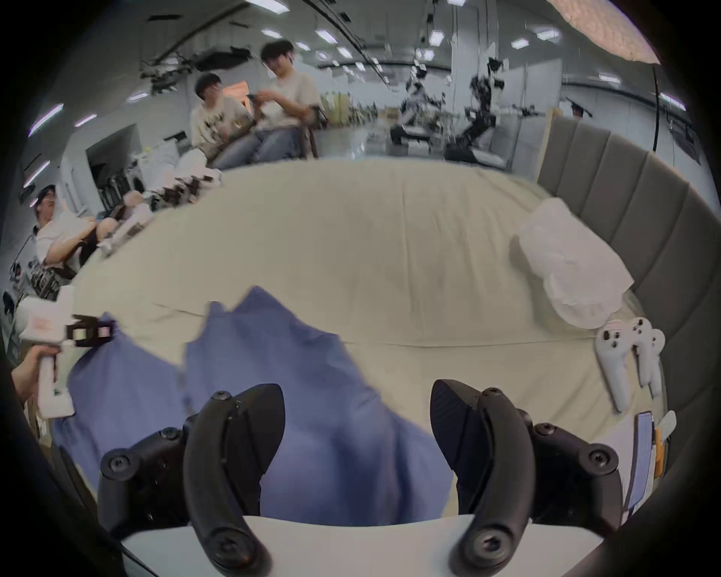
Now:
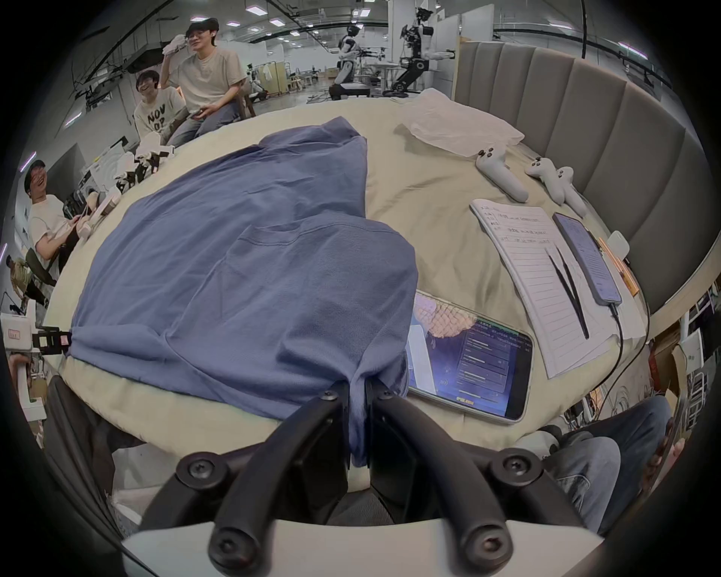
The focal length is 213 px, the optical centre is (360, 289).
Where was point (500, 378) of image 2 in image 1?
out of view
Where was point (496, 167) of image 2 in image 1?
[617, 366]
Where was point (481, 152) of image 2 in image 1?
[605, 334]
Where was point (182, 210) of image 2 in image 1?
[204, 353]
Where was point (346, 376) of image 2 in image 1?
out of view
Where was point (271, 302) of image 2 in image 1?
out of view
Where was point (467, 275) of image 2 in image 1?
out of view
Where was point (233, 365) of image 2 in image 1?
out of view
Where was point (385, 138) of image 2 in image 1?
[507, 280]
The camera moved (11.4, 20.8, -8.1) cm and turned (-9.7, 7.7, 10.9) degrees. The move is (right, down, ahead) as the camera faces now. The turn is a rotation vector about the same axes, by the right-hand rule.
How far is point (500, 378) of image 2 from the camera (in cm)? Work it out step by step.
Match in image 1: out of view, so can't triangulate
Depth by eye ≈ 12.3 cm
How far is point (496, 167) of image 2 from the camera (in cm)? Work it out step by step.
Match in image 1: (617, 366)
Lens distortion: too large to triangulate
Depth by eye ≈ 25.8 cm
